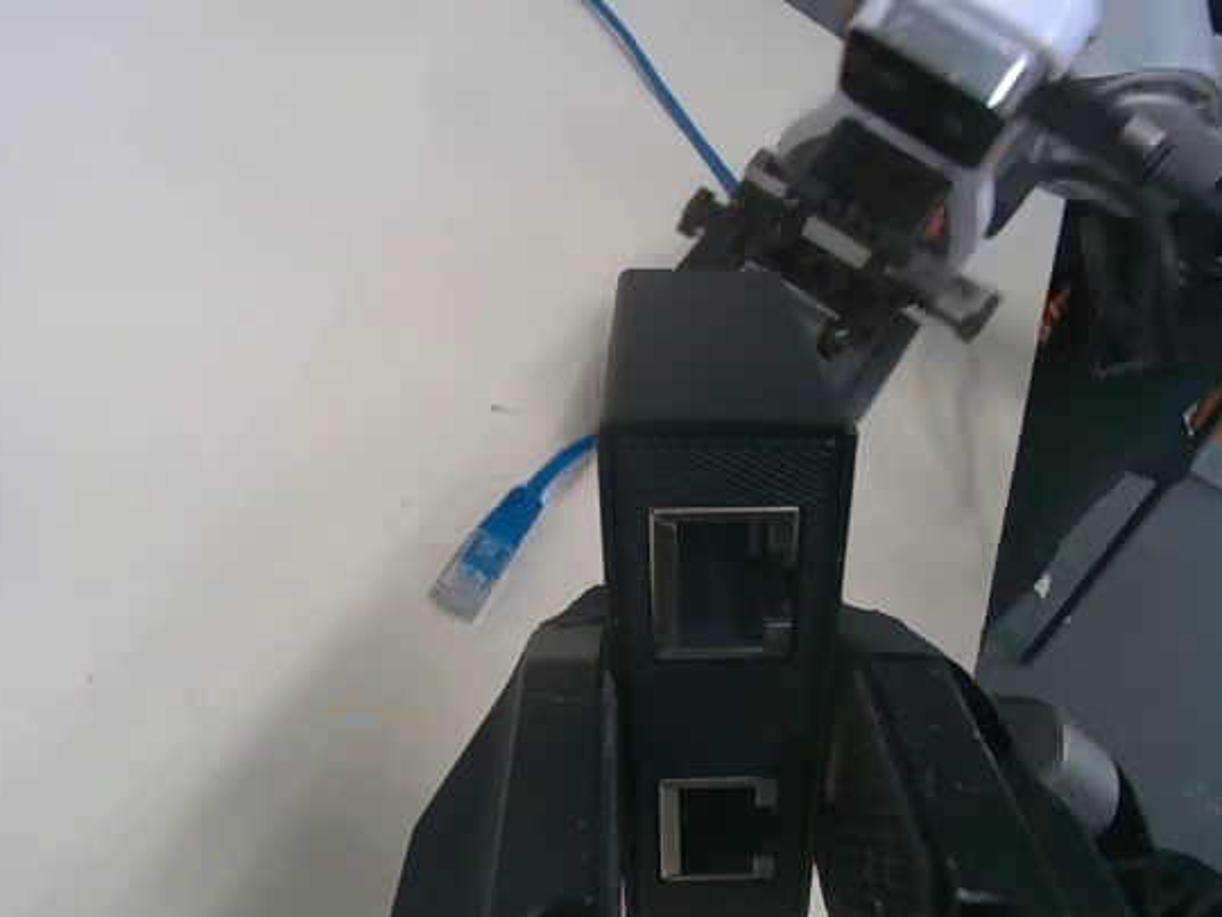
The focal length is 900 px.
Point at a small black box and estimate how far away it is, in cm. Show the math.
Position in the image: (729, 442)
Edge pixels: (607, 598), (838, 598)
Apparent size = 838 − 607 = 231 px
Actual size ≈ 1.9 cm
Depth = focal length × actual size ÷ apparent size = 900 × 1.9 ÷ 231 = 7.4 cm
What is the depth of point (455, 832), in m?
0.06
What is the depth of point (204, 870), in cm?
15.9
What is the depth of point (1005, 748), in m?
0.07
